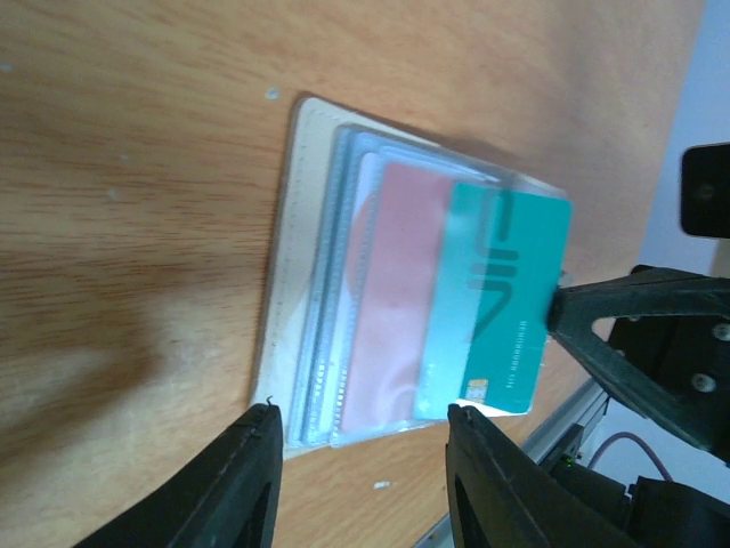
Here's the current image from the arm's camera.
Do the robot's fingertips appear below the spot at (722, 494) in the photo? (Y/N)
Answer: N
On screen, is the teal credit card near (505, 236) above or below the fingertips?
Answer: above
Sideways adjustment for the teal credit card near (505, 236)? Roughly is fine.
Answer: right: 2 inches
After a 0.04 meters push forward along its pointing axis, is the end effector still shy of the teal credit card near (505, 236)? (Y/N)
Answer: Y
